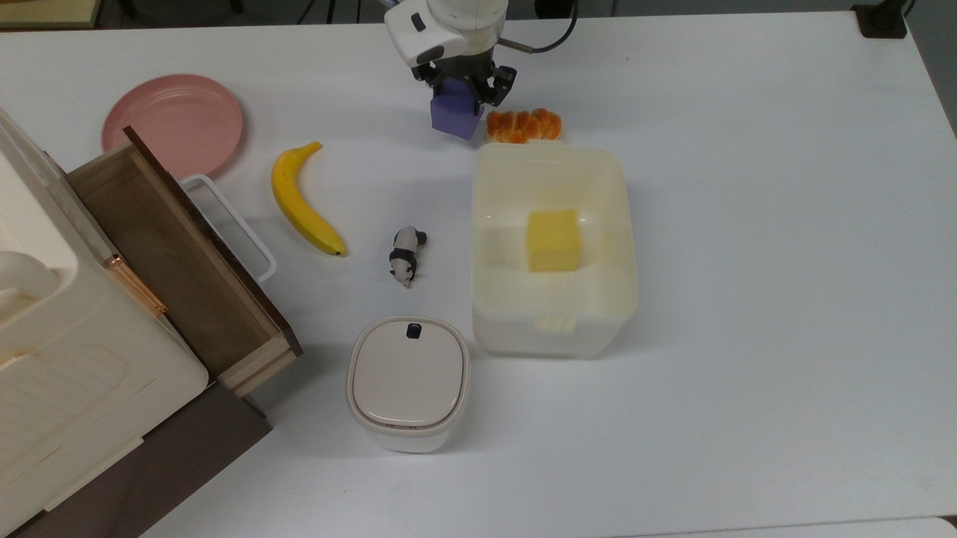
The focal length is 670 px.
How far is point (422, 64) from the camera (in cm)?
85.4
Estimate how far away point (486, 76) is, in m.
0.824
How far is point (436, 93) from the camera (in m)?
0.901
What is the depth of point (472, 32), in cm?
70.4
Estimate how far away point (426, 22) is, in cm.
70.9
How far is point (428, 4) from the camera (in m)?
0.705
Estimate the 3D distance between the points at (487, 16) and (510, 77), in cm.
14.7
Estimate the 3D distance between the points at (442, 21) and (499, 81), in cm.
15.3
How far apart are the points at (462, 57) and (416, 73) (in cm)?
12.6
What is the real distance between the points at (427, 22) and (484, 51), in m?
0.082
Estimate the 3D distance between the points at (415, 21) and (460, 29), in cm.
5.3
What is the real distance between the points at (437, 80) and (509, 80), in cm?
9.7
